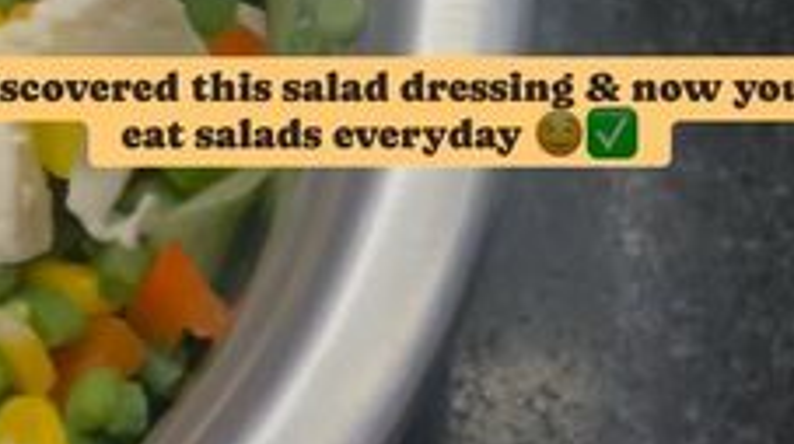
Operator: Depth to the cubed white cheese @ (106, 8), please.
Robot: about 16.6 inches
